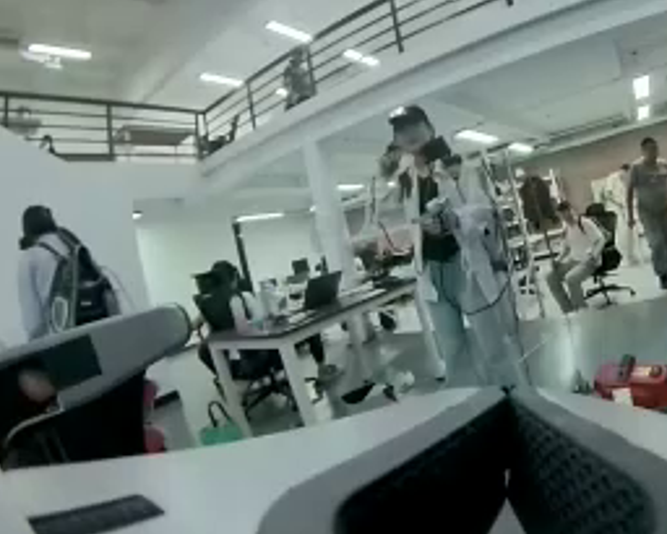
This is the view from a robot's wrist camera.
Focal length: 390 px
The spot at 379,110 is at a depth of 13.2 feet.
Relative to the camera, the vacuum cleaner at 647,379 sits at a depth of 3.2 feet.
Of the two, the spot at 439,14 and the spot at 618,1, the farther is the spot at 439,14.
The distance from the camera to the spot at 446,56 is 10.8 feet.
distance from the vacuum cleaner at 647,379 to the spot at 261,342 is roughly 5.7 feet
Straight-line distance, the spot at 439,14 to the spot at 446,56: 2.1 feet.
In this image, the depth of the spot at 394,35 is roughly 13.0 feet.
